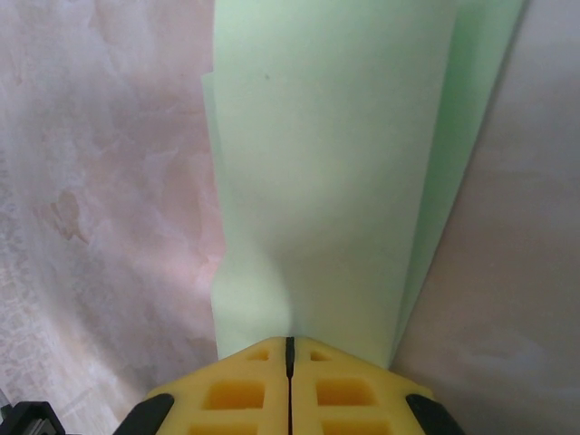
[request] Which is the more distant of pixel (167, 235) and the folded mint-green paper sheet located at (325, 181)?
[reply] pixel (167, 235)
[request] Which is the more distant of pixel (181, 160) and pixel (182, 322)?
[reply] pixel (182, 322)
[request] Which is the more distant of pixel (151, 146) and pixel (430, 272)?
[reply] pixel (151, 146)
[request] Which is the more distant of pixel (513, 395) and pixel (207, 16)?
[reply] pixel (207, 16)
